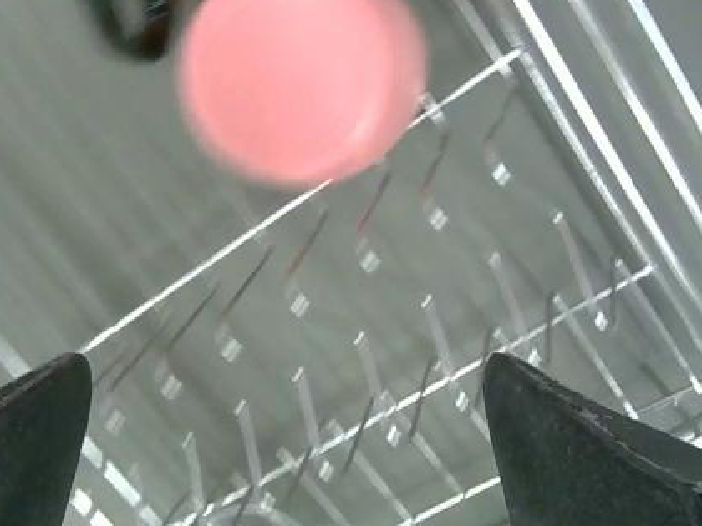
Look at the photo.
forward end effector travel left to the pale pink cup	6 centimeters.
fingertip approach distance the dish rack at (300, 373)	10 centimeters.
